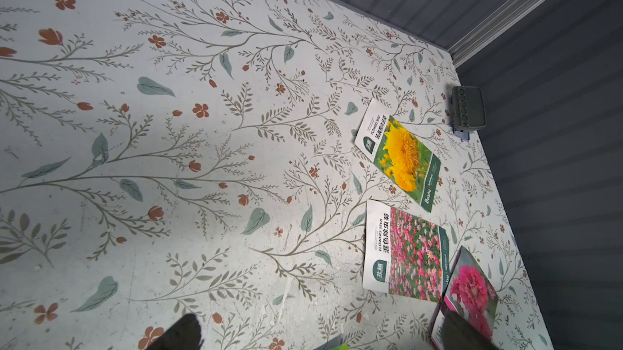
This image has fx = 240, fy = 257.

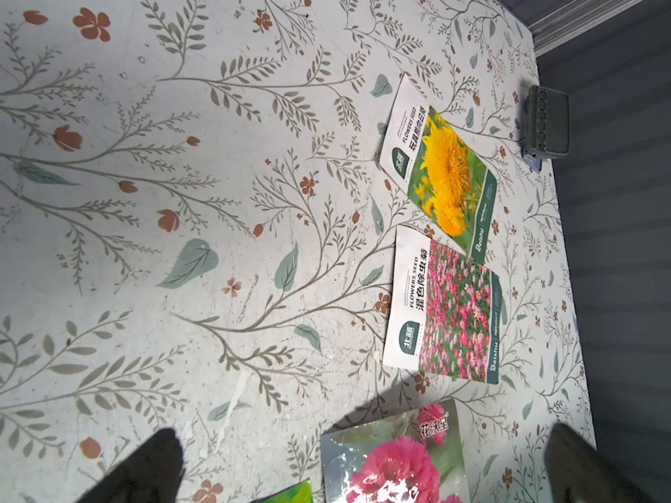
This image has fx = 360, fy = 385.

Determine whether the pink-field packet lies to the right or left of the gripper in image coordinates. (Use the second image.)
Right
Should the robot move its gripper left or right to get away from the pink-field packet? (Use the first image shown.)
Left
